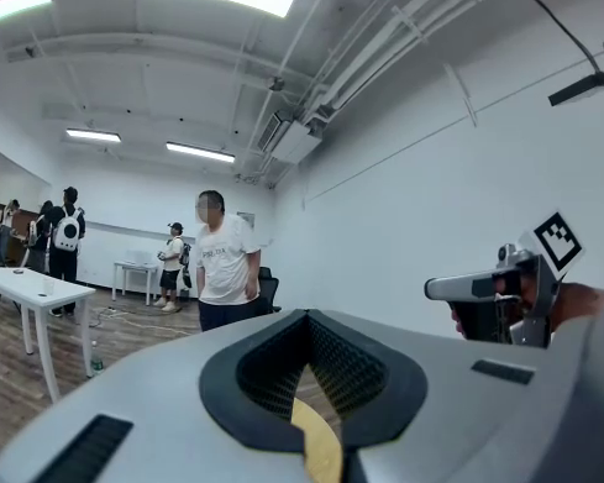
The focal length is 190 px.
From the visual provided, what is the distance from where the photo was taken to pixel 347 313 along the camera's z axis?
6.589ft

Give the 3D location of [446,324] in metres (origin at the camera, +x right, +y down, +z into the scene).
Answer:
(1.003, 0.604, 1.078)

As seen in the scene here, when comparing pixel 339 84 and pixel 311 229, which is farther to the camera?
pixel 311 229

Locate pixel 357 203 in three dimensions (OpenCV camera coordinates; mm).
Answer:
(631, -430, 2037)

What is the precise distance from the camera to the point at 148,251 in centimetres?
357.8

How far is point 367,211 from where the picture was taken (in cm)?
189.2

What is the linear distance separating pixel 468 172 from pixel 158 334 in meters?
3.69

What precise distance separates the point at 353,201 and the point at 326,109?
122.9 centimetres

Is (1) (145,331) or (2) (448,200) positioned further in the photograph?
(1) (145,331)

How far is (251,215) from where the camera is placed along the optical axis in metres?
4.70

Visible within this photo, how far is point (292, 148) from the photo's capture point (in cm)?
275.3

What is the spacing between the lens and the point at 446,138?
3.652 ft

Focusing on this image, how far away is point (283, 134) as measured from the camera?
249.5 cm

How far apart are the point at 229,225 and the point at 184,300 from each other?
11.497 ft

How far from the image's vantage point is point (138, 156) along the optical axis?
3277 mm

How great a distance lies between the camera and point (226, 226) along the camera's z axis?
1416 mm

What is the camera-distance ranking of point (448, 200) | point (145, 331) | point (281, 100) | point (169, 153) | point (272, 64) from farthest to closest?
point (169, 153) > point (281, 100) > point (145, 331) > point (272, 64) > point (448, 200)

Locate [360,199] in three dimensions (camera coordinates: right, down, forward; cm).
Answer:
(65.3, -46.7, 200.8)

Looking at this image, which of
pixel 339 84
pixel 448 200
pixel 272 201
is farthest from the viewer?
pixel 272 201

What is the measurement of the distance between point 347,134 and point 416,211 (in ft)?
5.15

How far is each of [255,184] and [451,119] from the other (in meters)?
4.51

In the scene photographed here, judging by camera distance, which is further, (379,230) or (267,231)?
(267,231)

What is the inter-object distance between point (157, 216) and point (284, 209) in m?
2.98
